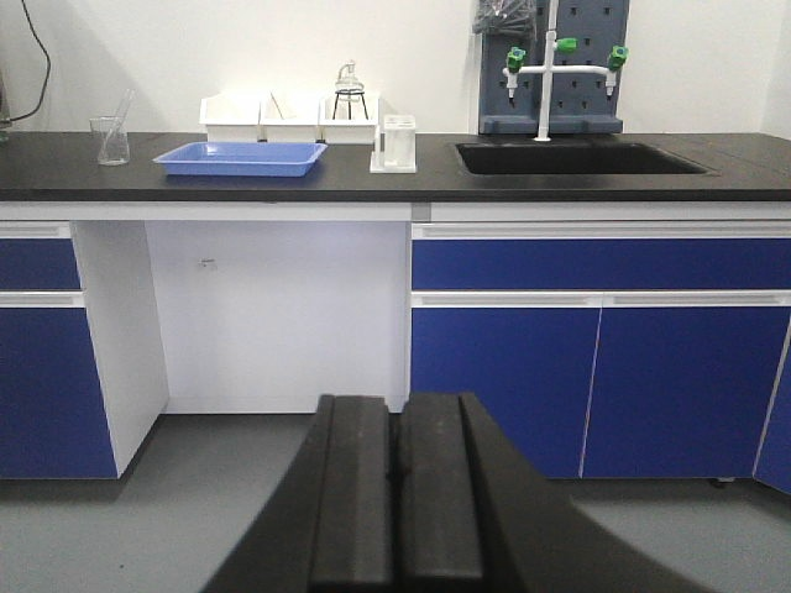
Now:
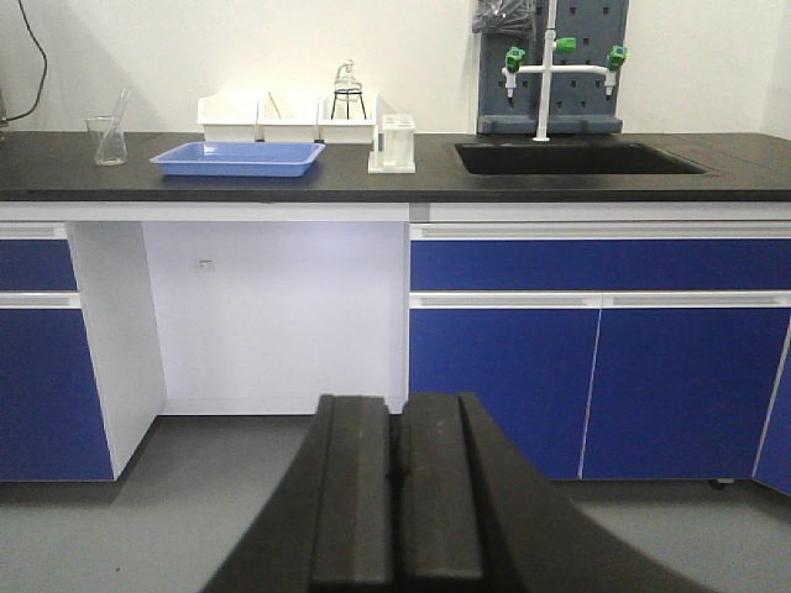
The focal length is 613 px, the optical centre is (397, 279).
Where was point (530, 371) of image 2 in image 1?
[531, 370]
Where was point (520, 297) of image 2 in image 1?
[521, 296]
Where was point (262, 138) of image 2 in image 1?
[264, 139]
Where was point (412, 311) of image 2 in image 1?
[413, 311]
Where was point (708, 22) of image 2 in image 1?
[709, 23]
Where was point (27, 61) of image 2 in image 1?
[30, 59]
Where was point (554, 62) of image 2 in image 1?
[554, 62]
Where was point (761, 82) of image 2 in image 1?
[762, 82]
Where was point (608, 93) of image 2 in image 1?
[609, 93]
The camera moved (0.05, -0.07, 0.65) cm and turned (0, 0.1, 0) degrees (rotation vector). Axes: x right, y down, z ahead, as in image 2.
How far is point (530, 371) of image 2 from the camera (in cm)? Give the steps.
Same point in image 1: (531, 370)
Lens distortion: small
With the camera's turn undone = (531, 370) rotated by (0, -0.1, 0) degrees = (530, 370)
Parallax in y = 370 - 371 = -1 px, too small to triangulate
Estimated depth ≈ 130.5 cm
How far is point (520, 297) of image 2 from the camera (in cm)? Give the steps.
Same point in image 1: (521, 296)
Lens distortion: small
With the camera's turn undone = (521, 296) rotated by (0, -0.1, 0) degrees = (520, 296)
Parallax in y = 296 - 297 = -1 px, too small to triangulate
Estimated depth ≈ 124.7 cm
